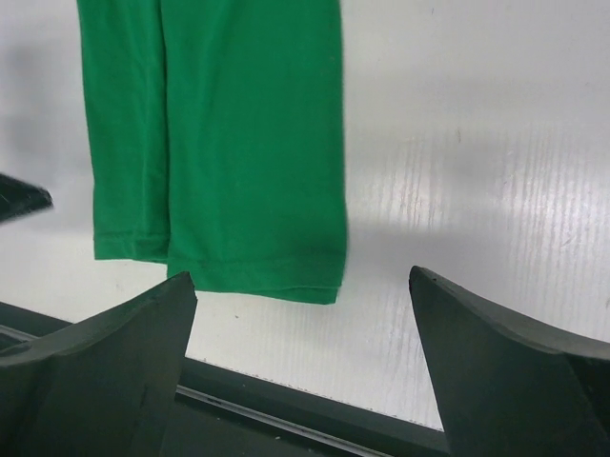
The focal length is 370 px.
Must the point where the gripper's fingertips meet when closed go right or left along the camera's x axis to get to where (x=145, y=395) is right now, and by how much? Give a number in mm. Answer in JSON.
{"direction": "left", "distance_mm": 43}

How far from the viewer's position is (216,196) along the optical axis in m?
0.252

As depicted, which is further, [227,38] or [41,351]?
[227,38]

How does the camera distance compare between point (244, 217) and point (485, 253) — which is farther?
point (244, 217)

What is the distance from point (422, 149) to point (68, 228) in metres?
0.300

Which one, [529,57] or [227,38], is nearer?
[529,57]

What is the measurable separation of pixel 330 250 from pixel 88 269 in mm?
222

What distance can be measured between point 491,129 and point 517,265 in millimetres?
72

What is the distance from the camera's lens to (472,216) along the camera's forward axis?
0.655 ft

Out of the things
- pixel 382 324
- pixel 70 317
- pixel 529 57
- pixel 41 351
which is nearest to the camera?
pixel 41 351

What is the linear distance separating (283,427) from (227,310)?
0.092 meters

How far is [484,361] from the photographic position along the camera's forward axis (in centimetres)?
8.8

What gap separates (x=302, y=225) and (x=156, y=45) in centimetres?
16.3

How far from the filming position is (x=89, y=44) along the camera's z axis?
0.277 meters

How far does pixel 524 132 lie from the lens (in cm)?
18.6

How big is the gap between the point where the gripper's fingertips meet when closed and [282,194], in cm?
9.6

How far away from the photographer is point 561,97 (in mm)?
178

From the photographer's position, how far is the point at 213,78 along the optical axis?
0.245 meters

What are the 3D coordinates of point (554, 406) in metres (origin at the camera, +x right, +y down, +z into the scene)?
(0.043, 0.030, 0.064)

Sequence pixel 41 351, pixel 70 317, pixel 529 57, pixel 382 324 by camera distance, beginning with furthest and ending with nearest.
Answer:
1. pixel 70 317
2. pixel 382 324
3. pixel 529 57
4. pixel 41 351

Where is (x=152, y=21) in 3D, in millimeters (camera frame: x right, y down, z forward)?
(-107, -147, 257)

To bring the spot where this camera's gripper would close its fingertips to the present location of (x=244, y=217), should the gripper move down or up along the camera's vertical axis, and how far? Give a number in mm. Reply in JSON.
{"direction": "up", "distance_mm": 27}

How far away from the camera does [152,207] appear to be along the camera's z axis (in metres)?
0.263

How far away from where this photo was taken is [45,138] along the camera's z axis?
1.075ft

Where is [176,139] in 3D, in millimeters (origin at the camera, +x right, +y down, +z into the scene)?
(-89, -64, 255)

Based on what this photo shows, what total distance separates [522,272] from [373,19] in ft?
0.531

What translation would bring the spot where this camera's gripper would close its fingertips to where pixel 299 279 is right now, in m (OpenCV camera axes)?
(-0.003, 0.012, 0.082)
